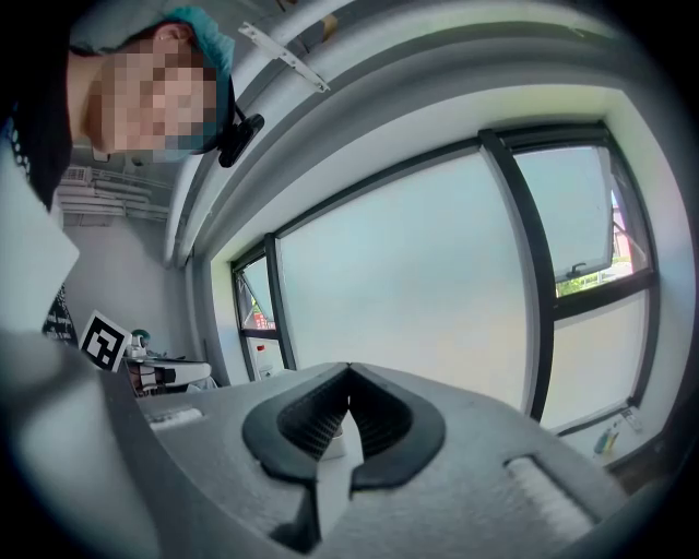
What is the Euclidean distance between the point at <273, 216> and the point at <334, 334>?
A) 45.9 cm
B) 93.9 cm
B) 93.9 cm

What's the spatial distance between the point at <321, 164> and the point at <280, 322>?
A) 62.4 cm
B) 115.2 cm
B) 115.2 cm

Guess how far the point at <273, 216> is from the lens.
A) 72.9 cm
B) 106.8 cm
B) 106.8 cm

